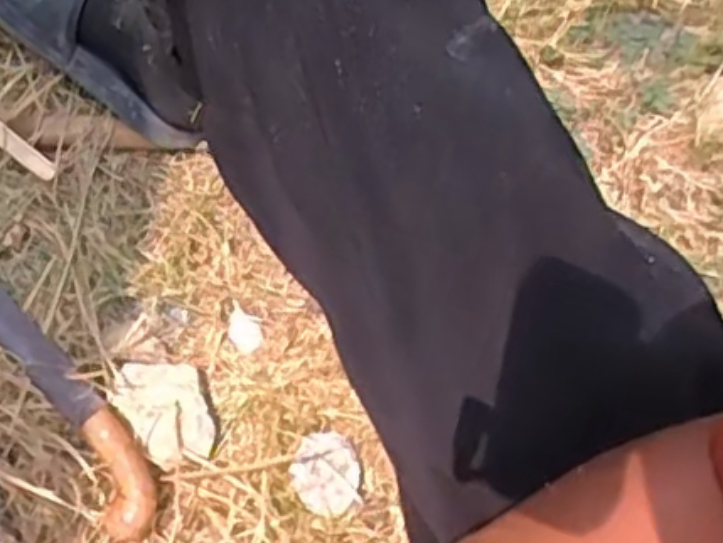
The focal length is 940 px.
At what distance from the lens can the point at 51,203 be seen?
0.783 m

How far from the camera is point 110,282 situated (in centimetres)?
76.8

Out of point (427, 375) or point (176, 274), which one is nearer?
point (427, 375)

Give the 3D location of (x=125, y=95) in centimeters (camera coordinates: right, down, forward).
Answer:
(-20.3, -15.1, 79.3)

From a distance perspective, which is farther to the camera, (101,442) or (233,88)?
(101,442)

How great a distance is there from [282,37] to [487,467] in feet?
0.673

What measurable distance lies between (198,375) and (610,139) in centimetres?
41.6

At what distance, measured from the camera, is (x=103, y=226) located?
784mm

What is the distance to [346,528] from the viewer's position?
28.70 inches

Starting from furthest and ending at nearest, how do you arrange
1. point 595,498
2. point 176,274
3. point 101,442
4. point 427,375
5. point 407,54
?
1. point 176,274
2. point 101,442
3. point 427,375
4. point 407,54
5. point 595,498

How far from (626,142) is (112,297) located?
1.532 ft

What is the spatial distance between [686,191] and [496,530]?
593 mm

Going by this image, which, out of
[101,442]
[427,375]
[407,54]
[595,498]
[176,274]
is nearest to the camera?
[595,498]

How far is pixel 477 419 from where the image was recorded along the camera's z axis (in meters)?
0.411

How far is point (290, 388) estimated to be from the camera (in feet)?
2.529

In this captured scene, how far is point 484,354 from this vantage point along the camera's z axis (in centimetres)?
39.9

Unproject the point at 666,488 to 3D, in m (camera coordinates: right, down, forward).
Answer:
(0.098, 0.070, 0.310)

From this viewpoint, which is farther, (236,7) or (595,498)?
(236,7)

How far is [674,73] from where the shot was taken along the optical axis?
865 mm

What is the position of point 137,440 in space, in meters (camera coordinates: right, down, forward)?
(-0.173, 0.130, 0.719)

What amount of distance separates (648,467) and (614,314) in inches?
3.63

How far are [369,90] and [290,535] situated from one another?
0.442 meters

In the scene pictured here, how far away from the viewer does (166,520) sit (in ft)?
2.376
